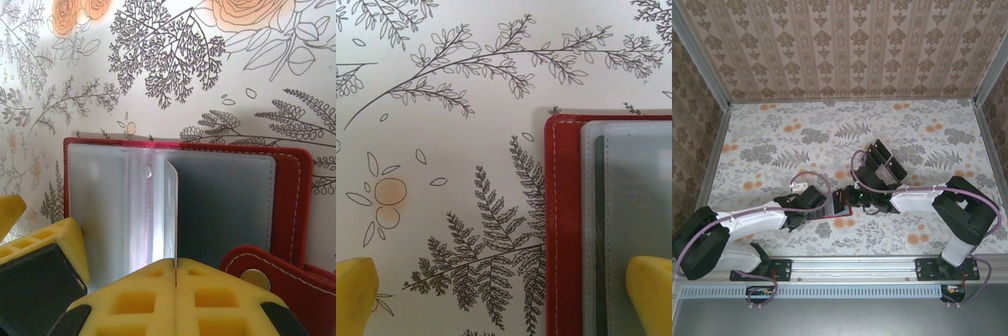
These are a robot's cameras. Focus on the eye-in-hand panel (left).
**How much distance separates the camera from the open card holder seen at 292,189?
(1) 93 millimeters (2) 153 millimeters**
(1) 93 millimeters

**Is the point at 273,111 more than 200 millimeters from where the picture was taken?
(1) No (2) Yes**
(1) No

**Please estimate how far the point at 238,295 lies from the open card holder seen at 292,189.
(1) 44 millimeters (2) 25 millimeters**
(1) 44 millimeters

